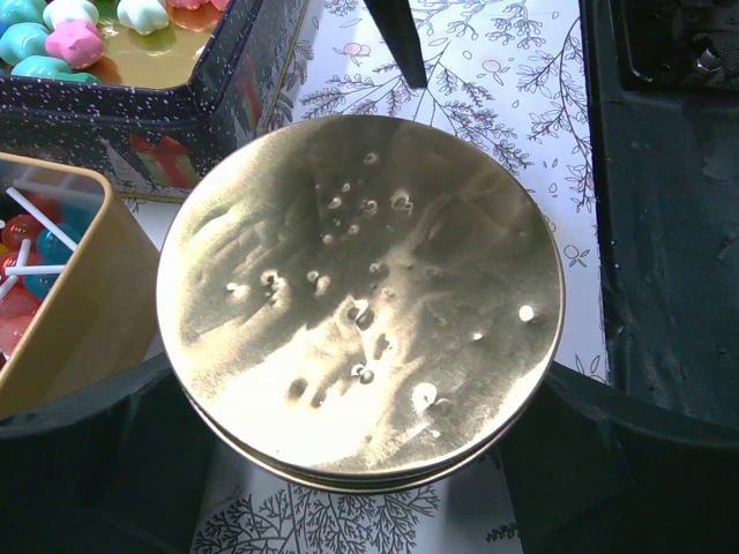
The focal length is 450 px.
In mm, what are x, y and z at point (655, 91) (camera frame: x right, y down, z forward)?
(143, -92, 217)

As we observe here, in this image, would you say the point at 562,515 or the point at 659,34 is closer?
the point at 562,515

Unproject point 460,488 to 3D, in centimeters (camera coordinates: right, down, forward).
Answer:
(3.0, 6.1, 13.3)

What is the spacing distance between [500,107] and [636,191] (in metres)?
0.07

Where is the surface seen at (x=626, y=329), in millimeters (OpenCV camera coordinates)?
(94, 17, 159)

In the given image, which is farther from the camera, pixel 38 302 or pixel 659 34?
pixel 659 34

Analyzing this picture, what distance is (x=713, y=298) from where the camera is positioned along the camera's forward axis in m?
0.17

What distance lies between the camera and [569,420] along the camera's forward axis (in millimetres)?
85

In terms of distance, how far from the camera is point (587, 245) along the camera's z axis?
0.17 metres

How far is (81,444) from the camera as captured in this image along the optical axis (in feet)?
0.23

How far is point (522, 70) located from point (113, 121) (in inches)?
7.26

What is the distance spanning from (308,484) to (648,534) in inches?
2.17

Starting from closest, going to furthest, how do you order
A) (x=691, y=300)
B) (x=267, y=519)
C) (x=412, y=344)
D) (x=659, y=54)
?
(x=412, y=344) → (x=267, y=519) → (x=691, y=300) → (x=659, y=54)

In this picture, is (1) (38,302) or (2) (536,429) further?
(1) (38,302)

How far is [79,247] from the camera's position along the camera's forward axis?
0.11 m

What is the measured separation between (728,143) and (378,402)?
0.22 m

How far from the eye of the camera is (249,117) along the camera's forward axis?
0.584ft

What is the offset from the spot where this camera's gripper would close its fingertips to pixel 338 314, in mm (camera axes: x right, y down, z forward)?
(-3, -12, -64)

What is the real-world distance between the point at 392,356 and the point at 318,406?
0.052ft

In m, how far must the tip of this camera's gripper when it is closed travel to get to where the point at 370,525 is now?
0.06

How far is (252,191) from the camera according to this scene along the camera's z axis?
0.10m

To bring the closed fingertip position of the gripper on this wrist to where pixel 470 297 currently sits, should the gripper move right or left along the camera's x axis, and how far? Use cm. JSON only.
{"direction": "right", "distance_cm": 2.3}

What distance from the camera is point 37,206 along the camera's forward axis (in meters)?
0.15

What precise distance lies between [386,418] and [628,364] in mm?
116

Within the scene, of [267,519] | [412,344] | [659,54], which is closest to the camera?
[412,344]

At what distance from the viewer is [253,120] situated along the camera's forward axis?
0.18 m

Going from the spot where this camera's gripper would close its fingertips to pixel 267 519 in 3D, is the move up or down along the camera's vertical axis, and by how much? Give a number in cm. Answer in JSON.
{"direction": "down", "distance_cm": 5.1}
